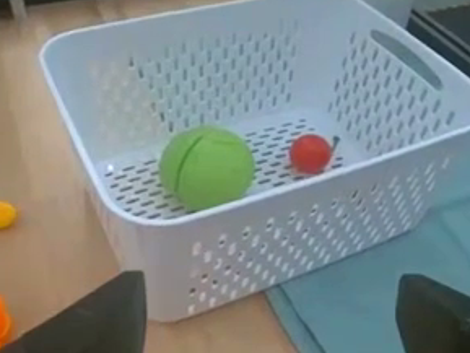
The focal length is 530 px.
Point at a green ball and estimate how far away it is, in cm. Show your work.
Position in the image: (207, 165)
Endpoints: (158, 180), (252, 153)
Apparent size = √((252 - 158)² + (180 - 153)²) = 98 px
Physical size ≈ 5.4 cm
Depth = focal length · physical size / apparent size = 530 · 5.4 / 98 = 29.2 cm
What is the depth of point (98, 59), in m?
0.294
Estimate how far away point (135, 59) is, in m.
0.305
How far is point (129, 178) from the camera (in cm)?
32.8
